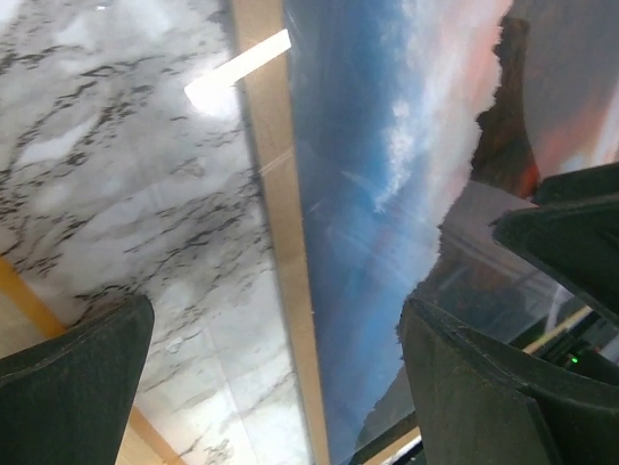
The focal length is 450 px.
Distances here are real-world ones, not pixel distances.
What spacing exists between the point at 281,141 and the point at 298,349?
0.096m

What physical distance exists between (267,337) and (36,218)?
100mm

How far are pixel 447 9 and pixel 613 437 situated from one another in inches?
5.93

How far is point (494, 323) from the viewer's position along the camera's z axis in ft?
0.961

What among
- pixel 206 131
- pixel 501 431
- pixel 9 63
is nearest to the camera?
pixel 501 431

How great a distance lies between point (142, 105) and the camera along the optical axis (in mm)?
122

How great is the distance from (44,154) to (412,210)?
142 millimetres

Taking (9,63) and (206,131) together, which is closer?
(9,63)

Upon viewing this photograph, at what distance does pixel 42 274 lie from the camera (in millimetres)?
125

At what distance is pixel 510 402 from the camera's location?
7.4cm

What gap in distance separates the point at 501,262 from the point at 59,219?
23.1 centimetres

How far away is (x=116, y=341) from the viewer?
11.6cm

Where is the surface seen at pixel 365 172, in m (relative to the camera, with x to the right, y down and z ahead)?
(0.021, -0.023, 0.173)

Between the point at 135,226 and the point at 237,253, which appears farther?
the point at 237,253

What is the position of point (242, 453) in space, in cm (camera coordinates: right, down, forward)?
(-3.3, 10.8, 21.2)

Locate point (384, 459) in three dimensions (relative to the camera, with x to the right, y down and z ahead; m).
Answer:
(0.050, 0.152, 0.291)

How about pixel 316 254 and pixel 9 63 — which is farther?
pixel 316 254

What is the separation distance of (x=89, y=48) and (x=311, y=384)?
167mm

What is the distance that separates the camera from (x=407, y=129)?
175mm

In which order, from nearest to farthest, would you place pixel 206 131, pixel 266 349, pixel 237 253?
1. pixel 206 131
2. pixel 237 253
3. pixel 266 349

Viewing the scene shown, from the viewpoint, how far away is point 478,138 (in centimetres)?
20.1

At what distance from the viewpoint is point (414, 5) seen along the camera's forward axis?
0.152m

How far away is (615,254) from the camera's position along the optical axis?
0.525 ft
